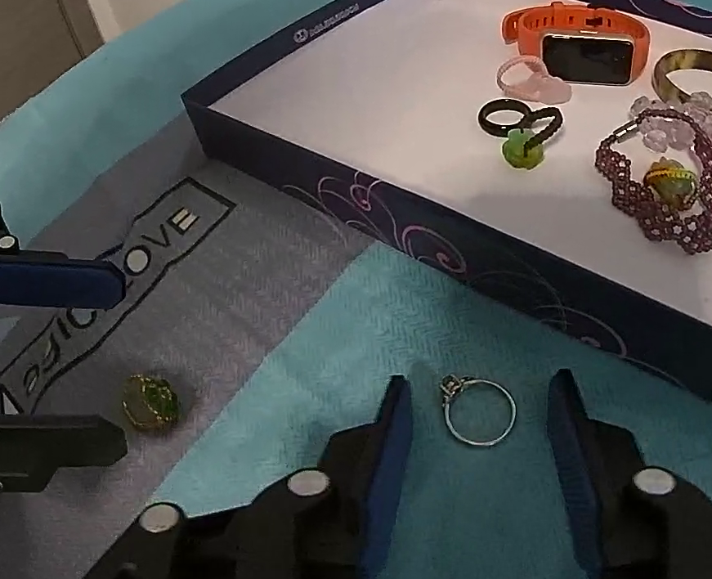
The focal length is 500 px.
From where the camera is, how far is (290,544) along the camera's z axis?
6.9 cm

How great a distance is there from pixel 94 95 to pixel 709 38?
40.3 cm

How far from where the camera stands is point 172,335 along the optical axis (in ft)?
0.55

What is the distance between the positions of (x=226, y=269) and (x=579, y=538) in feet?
0.47

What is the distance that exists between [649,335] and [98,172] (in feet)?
0.89

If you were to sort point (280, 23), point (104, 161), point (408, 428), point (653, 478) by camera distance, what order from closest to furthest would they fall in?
point (653, 478)
point (408, 428)
point (104, 161)
point (280, 23)

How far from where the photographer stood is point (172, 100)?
0.28 meters

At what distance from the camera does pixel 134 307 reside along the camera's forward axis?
17.9 cm

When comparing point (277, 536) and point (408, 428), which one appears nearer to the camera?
point (277, 536)

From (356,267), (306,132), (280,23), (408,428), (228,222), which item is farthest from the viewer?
(280,23)

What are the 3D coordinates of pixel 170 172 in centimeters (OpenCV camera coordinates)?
(-9.2, -5.4, 22.8)

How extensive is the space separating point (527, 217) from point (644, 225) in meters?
0.04

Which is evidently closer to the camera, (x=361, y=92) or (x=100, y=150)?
(x=361, y=92)

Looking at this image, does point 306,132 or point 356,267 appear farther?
point 306,132

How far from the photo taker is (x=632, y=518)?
66 millimetres

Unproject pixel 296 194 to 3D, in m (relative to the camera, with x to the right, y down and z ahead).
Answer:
(-0.023, -0.035, 0.187)

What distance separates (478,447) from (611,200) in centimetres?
9.5

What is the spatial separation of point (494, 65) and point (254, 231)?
137mm

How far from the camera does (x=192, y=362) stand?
0.16 metres

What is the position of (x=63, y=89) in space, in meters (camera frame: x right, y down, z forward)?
(-0.266, -0.162, 0.358)

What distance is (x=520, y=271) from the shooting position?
0.12m

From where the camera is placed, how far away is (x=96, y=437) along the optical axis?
4.39 inches

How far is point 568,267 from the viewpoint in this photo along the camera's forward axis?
10.7 cm
